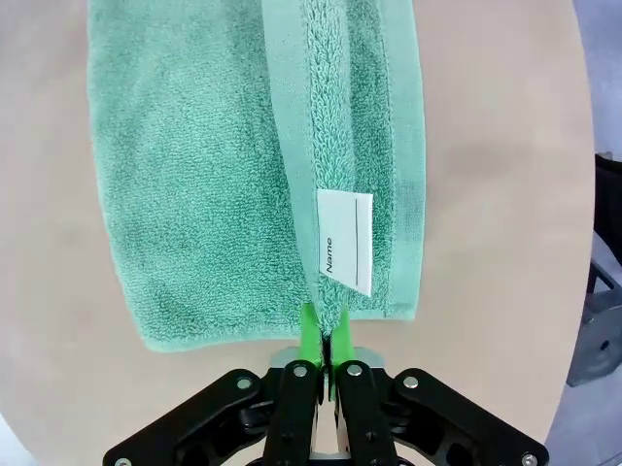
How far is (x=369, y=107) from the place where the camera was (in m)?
0.157

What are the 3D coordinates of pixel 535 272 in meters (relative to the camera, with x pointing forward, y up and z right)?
(0.182, -0.019, 0.134)

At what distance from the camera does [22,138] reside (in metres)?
0.167

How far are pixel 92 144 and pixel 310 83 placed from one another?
0.129m

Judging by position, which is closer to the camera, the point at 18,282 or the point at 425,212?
the point at 425,212

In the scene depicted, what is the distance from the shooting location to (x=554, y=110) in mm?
154

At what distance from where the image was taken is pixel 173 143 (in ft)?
0.540

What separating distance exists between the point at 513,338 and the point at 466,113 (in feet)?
0.469

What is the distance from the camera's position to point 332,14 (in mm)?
130

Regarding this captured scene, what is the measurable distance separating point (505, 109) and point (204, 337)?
0.210 metres

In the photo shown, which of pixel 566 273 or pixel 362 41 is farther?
pixel 566 273

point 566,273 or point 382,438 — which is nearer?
point 382,438

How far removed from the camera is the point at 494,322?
19.3 cm

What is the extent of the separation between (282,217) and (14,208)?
7.70 inches

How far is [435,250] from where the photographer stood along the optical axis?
0.180 meters

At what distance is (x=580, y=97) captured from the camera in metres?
0.150

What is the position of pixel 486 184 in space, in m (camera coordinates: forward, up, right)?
(0.168, 0.030, 0.091)

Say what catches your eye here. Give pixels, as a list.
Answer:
- white tag [345, 242]
